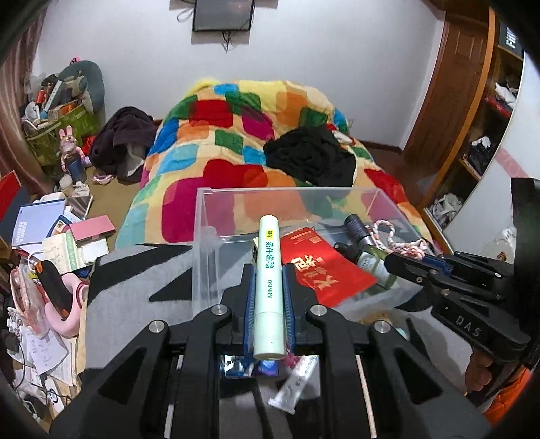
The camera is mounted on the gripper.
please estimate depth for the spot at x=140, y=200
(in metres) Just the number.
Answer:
0.434
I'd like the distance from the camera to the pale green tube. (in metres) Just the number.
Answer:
0.102
